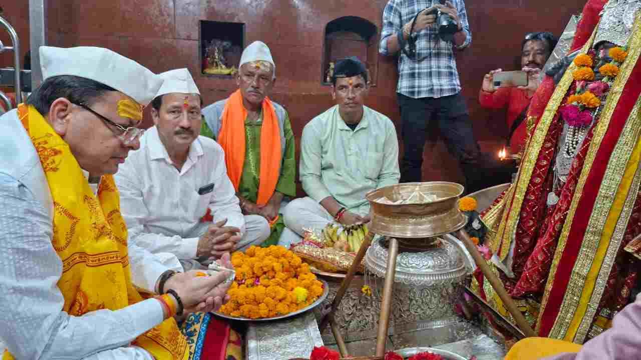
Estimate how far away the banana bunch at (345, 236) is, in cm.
341.8
